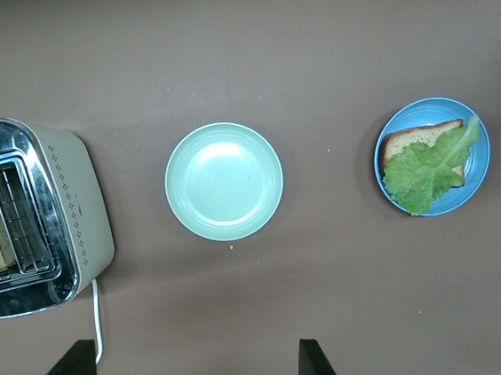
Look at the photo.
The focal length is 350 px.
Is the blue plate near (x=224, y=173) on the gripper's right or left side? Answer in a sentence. With the gripper as reference, the blue plate near (x=224, y=173) sits to the right.
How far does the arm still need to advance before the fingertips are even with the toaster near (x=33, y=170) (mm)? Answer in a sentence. The along-axis distance from the fingertips to the toaster near (x=33, y=170) works out to 262mm.
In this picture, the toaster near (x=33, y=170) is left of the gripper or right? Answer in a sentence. Relative to my fingers, the toaster near (x=33, y=170) is on my left.
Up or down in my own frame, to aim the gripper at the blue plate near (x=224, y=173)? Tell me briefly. The gripper should go up.
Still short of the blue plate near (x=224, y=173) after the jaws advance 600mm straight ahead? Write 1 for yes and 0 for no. 0
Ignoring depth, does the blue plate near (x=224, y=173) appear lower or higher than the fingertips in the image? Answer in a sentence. In the image, the blue plate near (x=224, y=173) appears higher than the fingertips.
